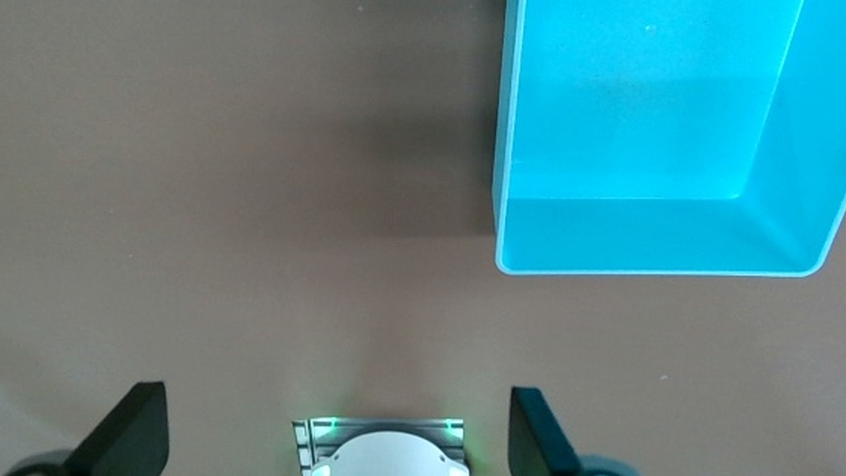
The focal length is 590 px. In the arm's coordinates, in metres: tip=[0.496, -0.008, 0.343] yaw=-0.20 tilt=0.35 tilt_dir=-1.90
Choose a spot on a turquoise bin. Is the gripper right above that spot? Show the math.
Turquoise bin: at (677, 137)
Going straight down, the gripper lands at: (383, 72)
Gap right in the picture: about 0.248 m
Gap up in the picture: about -0.056 m
Picture right, in the arm's axes = (cos(yaw), sin(yaw)) = (cos(-0.20), sin(-0.20)) = (0.980, -0.199)
Picture up, in the arm's axes = (-sin(yaw), cos(yaw)) = (0.199, 0.980)
Move = gap right * picture right + gap up * picture up = 0.248 * (0.980, -0.199) + (-0.056) * (0.199, 0.980) = (0.232, -0.104) m
Target = tip + move = (0.496, -0.008) + (0.232, -0.104) = (0.728, -0.112) m
Distance to move = sqrt(0.232^2 + (-0.104)^2) = 0.254 m
Lined up (within 0.02 m)? 0.254 >= 0.02, so no
